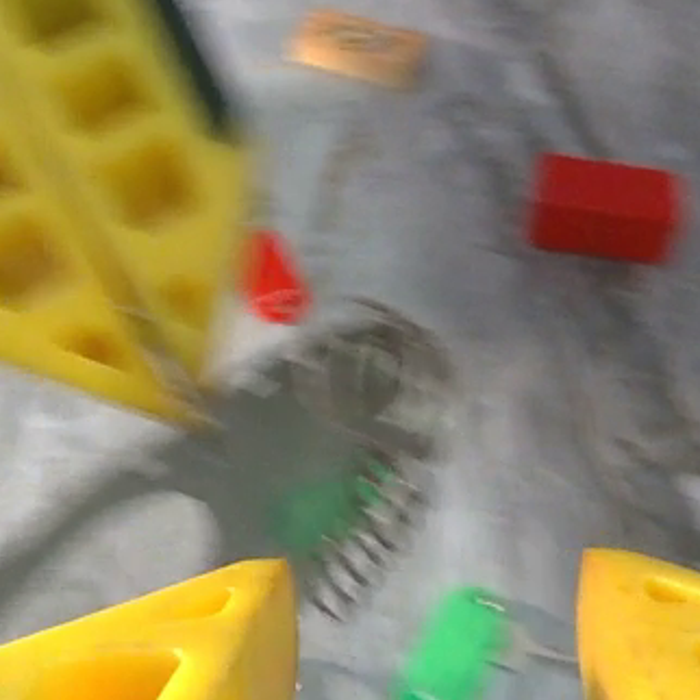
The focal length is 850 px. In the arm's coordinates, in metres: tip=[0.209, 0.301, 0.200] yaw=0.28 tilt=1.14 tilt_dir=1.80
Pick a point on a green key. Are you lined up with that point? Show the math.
Green key: pixel (448, 664)
Going straight down, the gripper lands: below the image
Offset right in the image ≈ 0.024 m
Offset up in the image ≈ 0.042 m
Image right, in the arm's axes = (cos(yaw), sin(yaw)) = (cos(0.28), sin(0.28)) = (0.961, 0.276)
Image up, in the arm's axes = (-sin(yaw), cos(yaw)) = (-0.276, 0.961)
Move = offset right * image right + offset up * image up = 0.024 * (0.961, 0.276) + 0.042 * (-0.276, 0.961) = (0.011, 0.047) m
Target = tip + move = (0.209, 0.301) + (0.011, 0.047) = (0.220, 0.348) m
Length of the move = sqrt(0.011^2 + 0.047^2) = 0.048 m
Lined up (within 0.02 m)? 0.048 >= 0.02, so no
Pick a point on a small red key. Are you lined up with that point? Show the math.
Small red key: pixel (268, 281)
Going straight down, the gripper lands: below the image
Offset right in the image ≈ -0.047 m
Offset up in the image ≈ 0.182 m
Image right, in the arm's axes = (cos(yaw), sin(yaw)) = (cos(0.28), sin(0.28)) = (0.961, 0.276)
Image up, in the arm's axes = (-sin(yaw), cos(yaw)) = (-0.276, 0.961)
Move = offset right * image right + offset up * image up = -0.047 * (0.961, 0.276) + 0.182 * (-0.276, 0.961) = (-0.095, 0.162) m
Target = tip + move = (0.209, 0.301) + (-0.095, 0.162) = (0.114, 0.463) m
Length of the move = sqrt((-0.095)^2 + 0.162^2) = 0.188 m
Lined up (within 0.02 m)? 0.188 >= 0.02, so no
